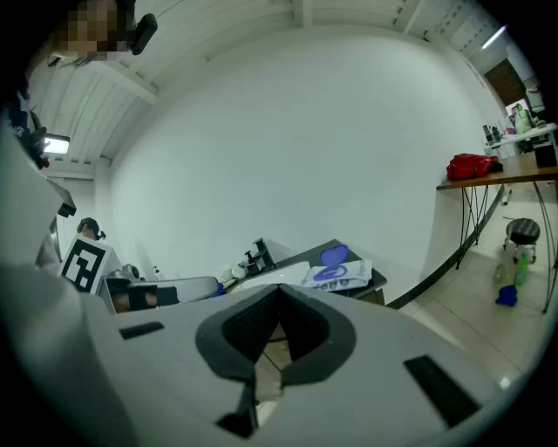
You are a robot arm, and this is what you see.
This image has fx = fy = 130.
In terms of distance to the camera, which is greater: the surface at (x=278, y=118) or the pack at pixel (x=342, y=275)?
A. the surface at (x=278, y=118)
B. the pack at pixel (x=342, y=275)
Answer: A. the surface at (x=278, y=118)
From where this photo was taken, how far away is the surface at (x=246, y=246)?
A. 79.4 cm
B. 51.5 cm
C. 33.3 cm
Answer: A. 79.4 cm
Range to the surface at (x=193, y=230)?
A. 132.4 cm
B. 83.8 cm
Answer: B. 83.8 cm
What depth does the camera see the surface at (x=346, y=208) at?
A. 38.7 cm
B. 21.2 cm
C. 70.5 cm
D. 11.7 cm
Answer: C. 70.5 cm
